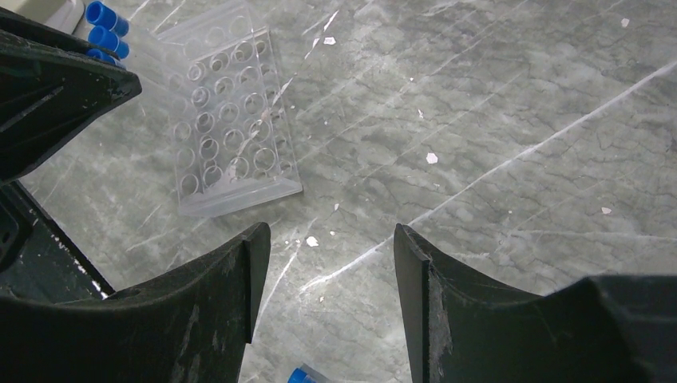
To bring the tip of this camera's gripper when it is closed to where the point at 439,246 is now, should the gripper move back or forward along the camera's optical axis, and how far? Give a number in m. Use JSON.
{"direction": "forward", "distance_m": 0.059}

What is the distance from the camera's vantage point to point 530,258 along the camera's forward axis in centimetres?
19.4

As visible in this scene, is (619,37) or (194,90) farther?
(194,90)

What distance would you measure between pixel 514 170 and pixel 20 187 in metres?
0.424

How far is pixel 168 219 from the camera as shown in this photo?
0.876 ft

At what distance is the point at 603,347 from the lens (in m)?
0.035

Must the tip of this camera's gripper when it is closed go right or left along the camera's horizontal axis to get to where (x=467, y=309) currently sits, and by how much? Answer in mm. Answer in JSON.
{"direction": "right", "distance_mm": 28}

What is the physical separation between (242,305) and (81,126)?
133mm

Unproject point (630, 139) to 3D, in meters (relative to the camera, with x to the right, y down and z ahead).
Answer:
(0.156, -0.028, 0.187)

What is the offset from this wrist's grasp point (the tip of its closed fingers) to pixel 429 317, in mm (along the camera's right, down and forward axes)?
(27, 13, -63)

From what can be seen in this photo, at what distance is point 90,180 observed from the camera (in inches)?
11.63

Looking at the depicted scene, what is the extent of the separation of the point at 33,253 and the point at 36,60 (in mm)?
247

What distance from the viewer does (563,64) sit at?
201 millimetres

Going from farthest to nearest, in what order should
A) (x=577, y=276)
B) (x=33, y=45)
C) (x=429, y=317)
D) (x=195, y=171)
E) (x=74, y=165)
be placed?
1. (x=74, y=165)
2. (x=195, y=171)
3. (x=577, y=276)
4. (x=33, y=45)
5. (x=429, y=317)

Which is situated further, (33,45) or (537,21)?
(537,21)

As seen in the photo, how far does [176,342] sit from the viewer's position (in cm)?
6.8

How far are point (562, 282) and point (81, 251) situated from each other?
0.355 metres

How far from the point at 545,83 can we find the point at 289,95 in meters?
0.165

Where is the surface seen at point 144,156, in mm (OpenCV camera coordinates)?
(-163, -27, 281)

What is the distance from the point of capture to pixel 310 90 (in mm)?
245

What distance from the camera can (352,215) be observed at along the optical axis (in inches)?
8.89

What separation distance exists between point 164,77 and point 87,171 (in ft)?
0.353

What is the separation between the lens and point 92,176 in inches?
11.63

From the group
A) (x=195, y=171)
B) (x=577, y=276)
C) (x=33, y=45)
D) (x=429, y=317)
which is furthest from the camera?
(x=195, y=171)

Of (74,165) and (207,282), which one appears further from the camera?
(74,165)

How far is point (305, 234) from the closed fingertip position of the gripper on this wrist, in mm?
88

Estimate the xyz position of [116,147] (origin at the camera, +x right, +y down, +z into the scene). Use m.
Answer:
(-0.193, -0.036, 0.291)
